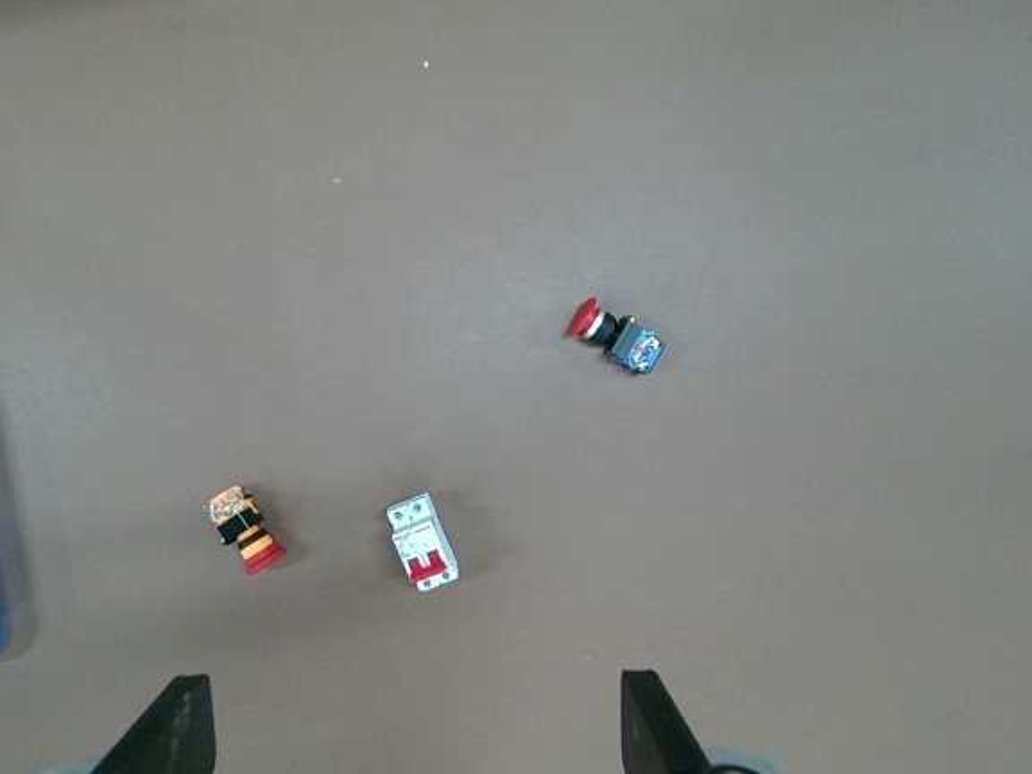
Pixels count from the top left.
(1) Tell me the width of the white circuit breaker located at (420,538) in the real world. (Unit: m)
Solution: 0.041 m.
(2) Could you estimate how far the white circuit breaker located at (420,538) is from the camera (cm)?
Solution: 57.2 cm.
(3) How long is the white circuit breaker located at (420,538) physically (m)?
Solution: 0.075 m.
